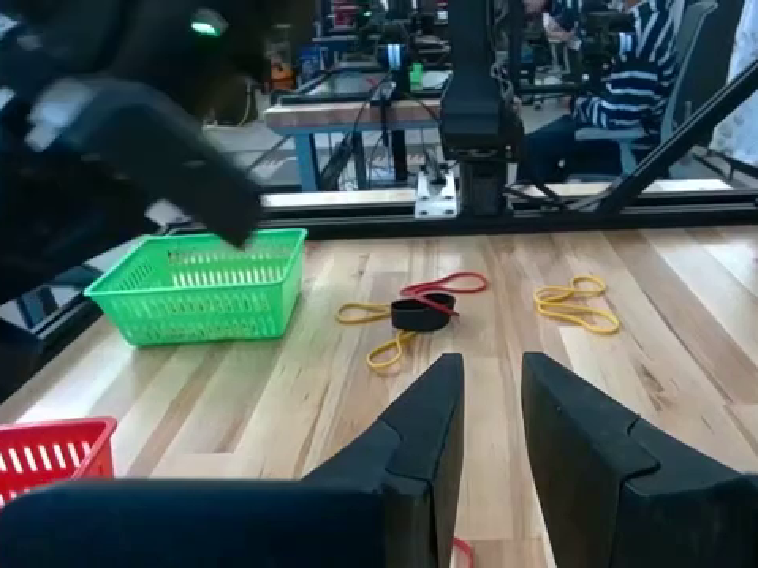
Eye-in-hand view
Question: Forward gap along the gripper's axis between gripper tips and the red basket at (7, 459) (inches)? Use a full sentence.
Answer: Measured along the approach axis, the fingertips are short of the red basket at (7, 459) by 4.5 inches.

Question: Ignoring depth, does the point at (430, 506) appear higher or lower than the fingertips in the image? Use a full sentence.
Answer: The point at (430, 506) is lower in the image.

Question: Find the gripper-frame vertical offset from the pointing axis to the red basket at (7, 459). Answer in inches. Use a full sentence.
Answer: For the arm to point straight at the red basket at (7, 459), its up/down shift in the gripper's frame is 4.4 inches down.

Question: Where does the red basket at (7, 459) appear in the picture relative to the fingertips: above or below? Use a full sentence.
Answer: The red basket at (7, 459) appears below the fingertips in the picture.

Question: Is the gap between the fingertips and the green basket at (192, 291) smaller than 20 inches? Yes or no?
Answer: Yes

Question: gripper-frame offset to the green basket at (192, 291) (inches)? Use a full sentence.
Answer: Measured from the fingertips in the end effector's frame, the green basket at (192, 291) lies 8.1 inches left, 3.1 inches down and 10.4 inches forward.

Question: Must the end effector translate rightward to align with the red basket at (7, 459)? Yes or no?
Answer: No

